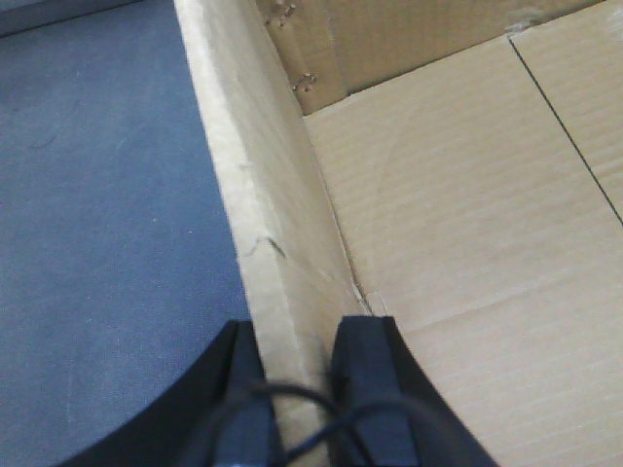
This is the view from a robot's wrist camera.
How far is the spot at (x=384, y=284) from me, looking through this camera? Answer: 0.283 m, roughly.
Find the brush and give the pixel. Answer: I don't see the brush anywhere in the frame.
Depth reading at the spot at (x=396, y=126)? Answer: 0.321 m, roughly.
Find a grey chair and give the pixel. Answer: No grey chair in view, so I can't say.
Is a carton in the frame? (yes/no) Answer: Yes
